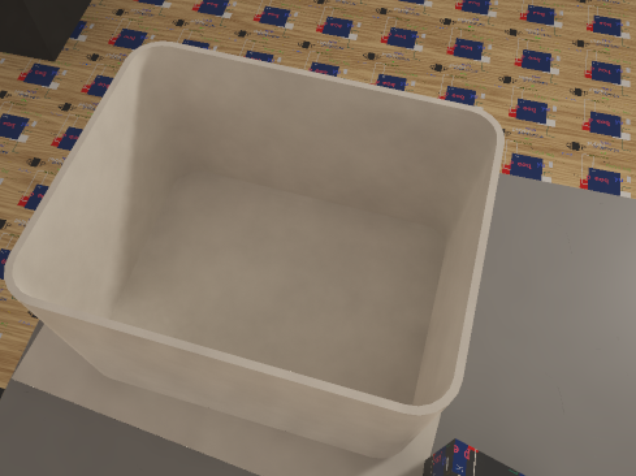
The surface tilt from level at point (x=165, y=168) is 90 degrees.
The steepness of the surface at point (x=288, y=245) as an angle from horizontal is 0 degrees.
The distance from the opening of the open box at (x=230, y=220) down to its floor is 18.1 cm.
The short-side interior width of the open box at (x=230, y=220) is 25.7 cm.
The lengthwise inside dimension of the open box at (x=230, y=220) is 32.2 cm.
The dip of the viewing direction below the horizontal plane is 59 degrees.
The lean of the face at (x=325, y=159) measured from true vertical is 0 degrees.
